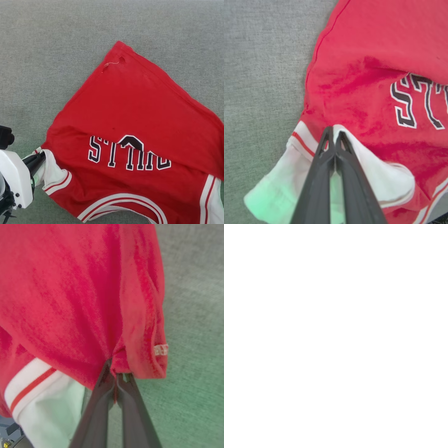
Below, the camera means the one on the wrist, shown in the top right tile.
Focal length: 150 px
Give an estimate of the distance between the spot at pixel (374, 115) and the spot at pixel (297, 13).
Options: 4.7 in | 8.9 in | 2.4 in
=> 4.7 in
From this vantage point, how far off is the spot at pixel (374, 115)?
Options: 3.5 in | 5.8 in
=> 5.8 in
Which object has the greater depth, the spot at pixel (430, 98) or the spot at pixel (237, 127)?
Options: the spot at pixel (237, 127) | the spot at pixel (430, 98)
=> the spot at pixel (430, 98)
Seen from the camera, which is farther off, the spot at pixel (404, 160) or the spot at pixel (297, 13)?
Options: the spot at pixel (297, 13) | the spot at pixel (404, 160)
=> the spot at pixel (404, 160)
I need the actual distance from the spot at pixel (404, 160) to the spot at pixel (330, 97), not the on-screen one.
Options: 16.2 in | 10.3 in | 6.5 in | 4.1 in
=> 4.1 in
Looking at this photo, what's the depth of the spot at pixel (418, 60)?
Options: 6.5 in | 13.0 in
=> 6.5 in
